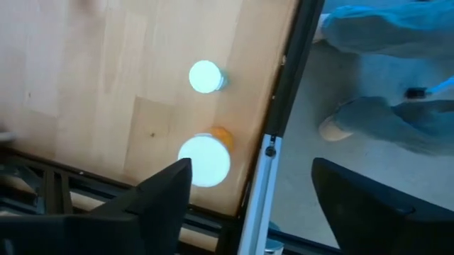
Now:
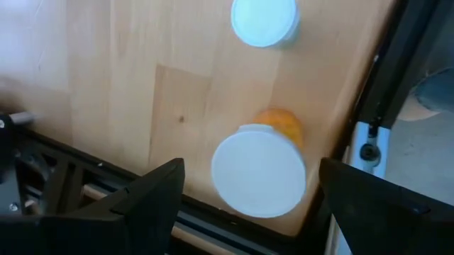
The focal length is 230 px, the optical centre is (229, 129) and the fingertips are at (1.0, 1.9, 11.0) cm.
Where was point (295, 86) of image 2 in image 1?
[228, 112]
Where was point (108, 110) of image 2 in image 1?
[92, 130]
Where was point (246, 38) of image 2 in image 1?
[197, 88]
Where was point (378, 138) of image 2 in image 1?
[275, 143]
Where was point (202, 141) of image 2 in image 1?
[167, 150]
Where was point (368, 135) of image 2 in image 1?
[270, 142]
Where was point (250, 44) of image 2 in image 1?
[199, 91]
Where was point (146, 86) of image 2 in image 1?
[126, 110]
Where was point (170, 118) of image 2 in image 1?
[144, 134]
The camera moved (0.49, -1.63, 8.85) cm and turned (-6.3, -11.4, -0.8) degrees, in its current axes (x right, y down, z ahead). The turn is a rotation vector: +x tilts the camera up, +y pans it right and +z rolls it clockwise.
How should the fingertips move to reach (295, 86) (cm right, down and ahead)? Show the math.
In image 1: (228, 112)
Lens distortion: small
Corrected for the turn = (228, 112) rotated by (6.3, 11.4, 0.8) degrees = (275, 86)
Shift in x = 275 - 295 = -20 px
Pixels from centre = 275 - 229 = 46 px
Depth = (focal length × move right - pixels from centre × move ahead) / shift = (230 × 0.49 - 46 × 8.85) / (-20) = (112.7 - 407.1) / (-20) = -294.4 / (-20) = 14.7 cm
Right of the camera = (x - centre x) × depth / focal length = (295 - 229) × 14.7 / 230 = 4.2 cm
Down from the camera = (y - centre y) × depth / focal length = (86 - 129) × 14.7 / 230 = -2.7 cm
From the fingertips = (right, down, depth) - fingertips = (4.2, -2.7, 14.7) - (1.0, 1.9, 11.0) = (3.2, -4.6, 3.7) cm
Between the fingers? no
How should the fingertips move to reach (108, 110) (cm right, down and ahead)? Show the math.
In image 1: (92, 130)
Lens distortion: small
Corrected for the turn = (92, 130) rotated by (6.3, 11.4, 0.8) degrees = (148, 104)
Shift in x = 148 - 108 = 40 px
Pixels from centre = 148 - 229 = -81 px
Depth = (focal length × move right - pixels from centre × move ahead) / shift = (230 × 0.49 - (-81) × 8.85) / 40 = (112.7 - (-716.85)) / 40 = 829.55 / 40 = 20.7 cm
Right of the camera = (x - centre x) × depth / focal length = (108 - 229) × 20.7 / 230 = -10.9 cm
Down from the camera = (y - centre y) × depth / focal length = (110 - 129) × 20.7 / 230 = -1.7 cm
From the fingertips = (right, down, depth) - fingertips = (-10.9, -1.7, 20.7) - (1.0, 1.9, 11.0) = (-11.9, -3.6, 9.7) cm
Between the fingers? no
